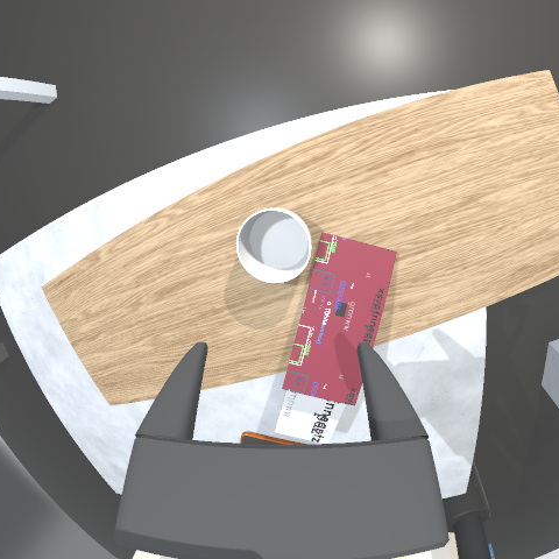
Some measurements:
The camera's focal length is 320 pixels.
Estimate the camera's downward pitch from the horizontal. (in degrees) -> 69
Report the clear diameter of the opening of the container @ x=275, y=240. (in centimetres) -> 6
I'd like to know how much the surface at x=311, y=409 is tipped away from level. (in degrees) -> 0
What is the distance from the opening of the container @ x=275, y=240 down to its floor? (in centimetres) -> 3
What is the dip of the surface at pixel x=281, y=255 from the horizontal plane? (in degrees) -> 0
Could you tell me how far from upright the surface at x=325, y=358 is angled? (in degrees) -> 70
